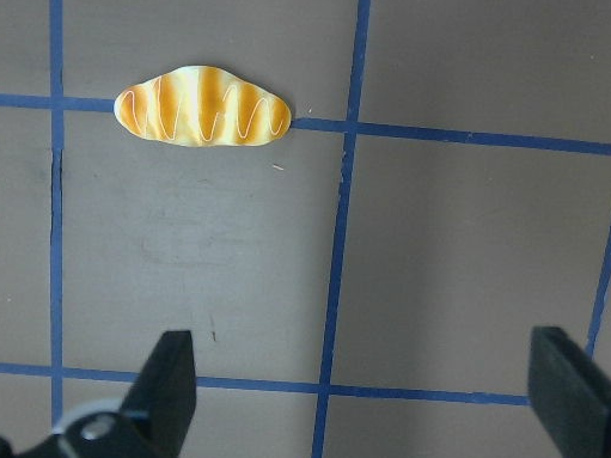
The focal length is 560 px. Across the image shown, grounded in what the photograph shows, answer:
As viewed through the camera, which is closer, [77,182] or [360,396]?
[77,182]

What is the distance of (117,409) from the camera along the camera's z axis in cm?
11.0

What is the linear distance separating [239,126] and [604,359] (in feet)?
1.28

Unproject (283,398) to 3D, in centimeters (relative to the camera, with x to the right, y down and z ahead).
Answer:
(-2.0, 15.5, 52.0)

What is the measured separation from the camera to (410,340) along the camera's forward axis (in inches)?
19.94

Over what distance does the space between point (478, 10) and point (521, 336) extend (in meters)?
0.29

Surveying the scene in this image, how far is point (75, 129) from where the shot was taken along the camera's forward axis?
459 millimetres

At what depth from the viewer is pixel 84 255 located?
0.49 meters

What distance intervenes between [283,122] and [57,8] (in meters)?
0.20

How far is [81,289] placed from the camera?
49.4 cm

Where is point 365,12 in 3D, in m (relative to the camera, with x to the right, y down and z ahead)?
(0.047, -0.172, 0.436)

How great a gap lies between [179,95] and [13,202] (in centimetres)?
17.6

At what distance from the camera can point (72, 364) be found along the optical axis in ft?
1.68

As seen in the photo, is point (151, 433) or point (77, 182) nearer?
point (151, 433)

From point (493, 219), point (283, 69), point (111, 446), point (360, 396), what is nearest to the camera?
point (111, 446)

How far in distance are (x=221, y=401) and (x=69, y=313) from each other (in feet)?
0.51

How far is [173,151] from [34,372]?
0.24m

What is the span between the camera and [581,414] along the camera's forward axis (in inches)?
4.53

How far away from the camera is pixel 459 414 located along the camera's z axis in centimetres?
52.6

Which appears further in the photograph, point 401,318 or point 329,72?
point 401,318

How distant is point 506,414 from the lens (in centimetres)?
52.6

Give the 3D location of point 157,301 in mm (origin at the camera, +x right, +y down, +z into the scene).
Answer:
(-129, 64, 497)

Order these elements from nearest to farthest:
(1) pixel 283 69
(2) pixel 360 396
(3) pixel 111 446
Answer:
1. (3) pixel 111 446
2. (1) pixel 283 69
3. (2) pixel 360 396
